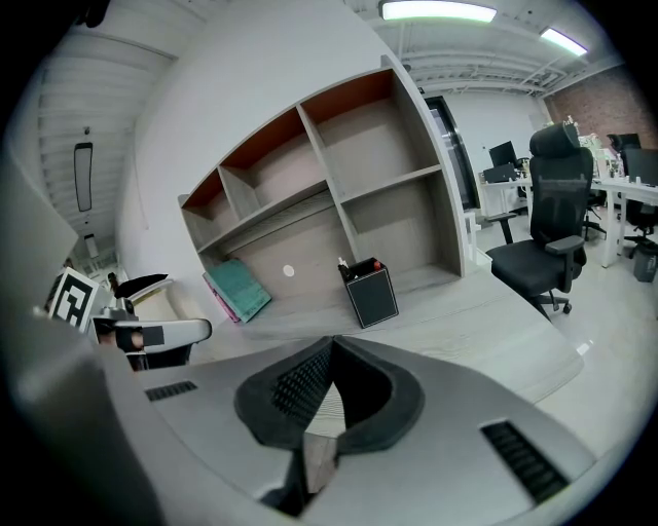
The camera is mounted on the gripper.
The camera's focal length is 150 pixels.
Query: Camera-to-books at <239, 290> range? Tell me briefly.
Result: The camera is 568 millimeters from the books at <239, 290>.
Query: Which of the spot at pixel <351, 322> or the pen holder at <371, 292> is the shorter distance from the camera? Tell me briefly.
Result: The pen holder at <371, 292> is closer to the camera.
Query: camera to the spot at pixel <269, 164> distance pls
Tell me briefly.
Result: Looks like 472 millimeters.
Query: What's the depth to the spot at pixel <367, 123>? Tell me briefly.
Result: 364 millimeters, roughly.
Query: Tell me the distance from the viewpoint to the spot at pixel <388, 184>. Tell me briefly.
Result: 308 millimeters.
